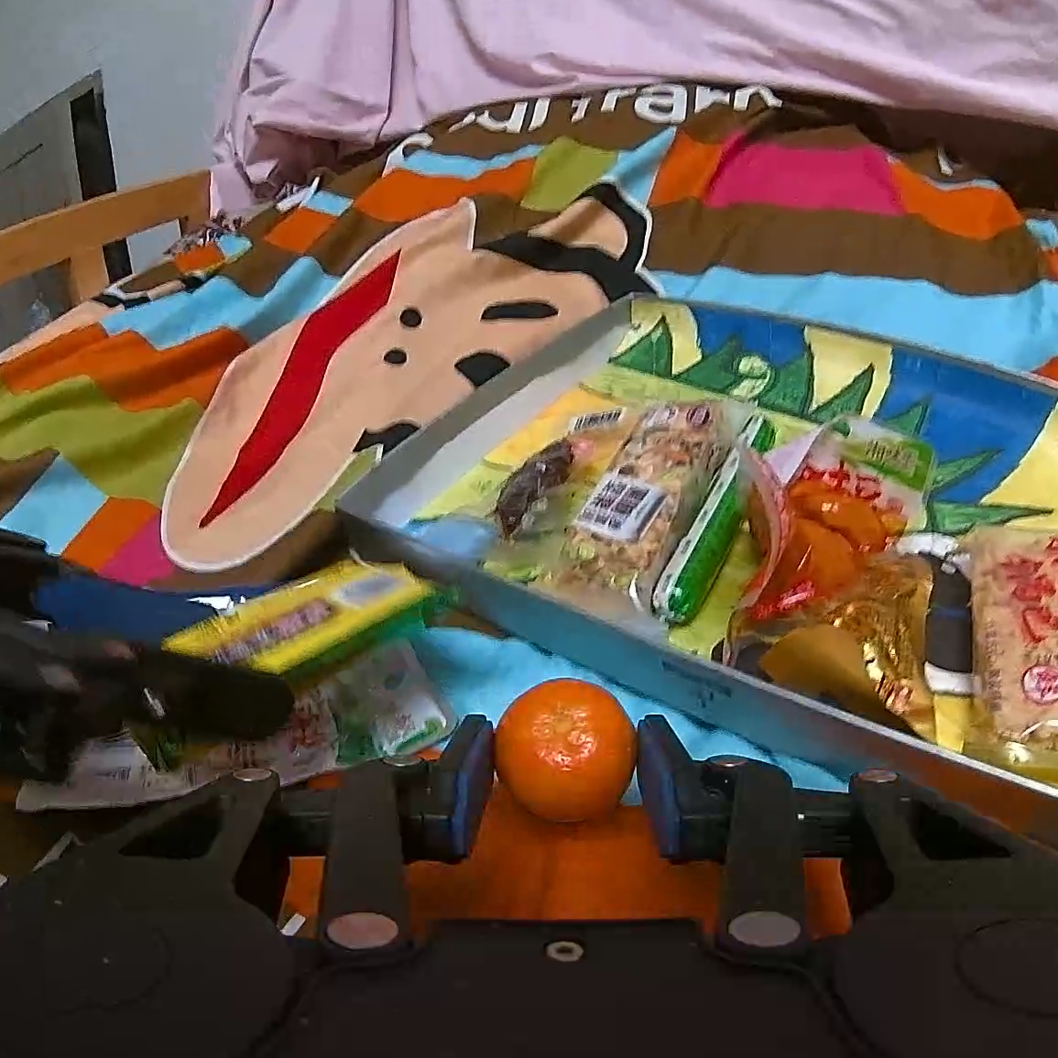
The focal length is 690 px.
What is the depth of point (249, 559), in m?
0.295
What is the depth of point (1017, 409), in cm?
29.5
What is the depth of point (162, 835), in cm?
7.2
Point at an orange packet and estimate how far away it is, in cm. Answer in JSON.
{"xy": [842, 523], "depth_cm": 23.3}
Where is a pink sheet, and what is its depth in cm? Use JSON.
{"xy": [740, 19], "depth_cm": 45.8}
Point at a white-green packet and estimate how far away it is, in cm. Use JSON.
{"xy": [373, 706], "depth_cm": 22.0}
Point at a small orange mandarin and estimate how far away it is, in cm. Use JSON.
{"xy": [566, 747], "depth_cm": 13.1}
